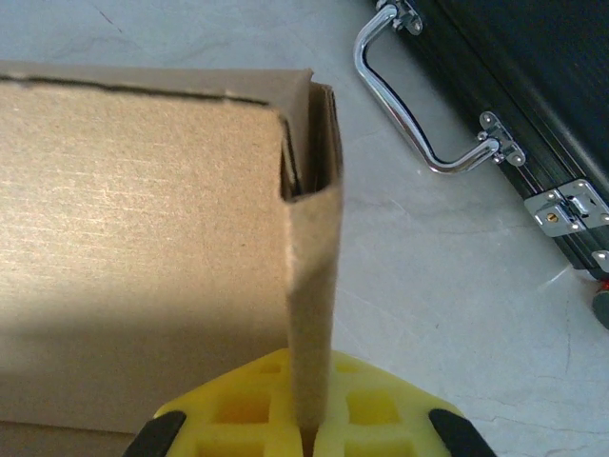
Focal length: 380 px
[INFO] the metal handle at pixel <402, 115> camera distance: 22.0 centimetres.
[INFO] closer: the spot at <124, 358> or the spot at <272, 158>: The spot at <272, 158>.
[INFO] farther object (the spot at <294, 420> | the spot at <513, 140>): The spot at <513, 140>.
[INFO] the spot at <219, 414> depth value: 6.8 centimetres.
[INFO] real distance the spot at <219, 414> to the metal handle at pixel <402, 115>: 19.8 centimetres.
[INFO] more remote of the spot at <582, 440> and the spot at <520, 20>: The spot at <582, 440>.
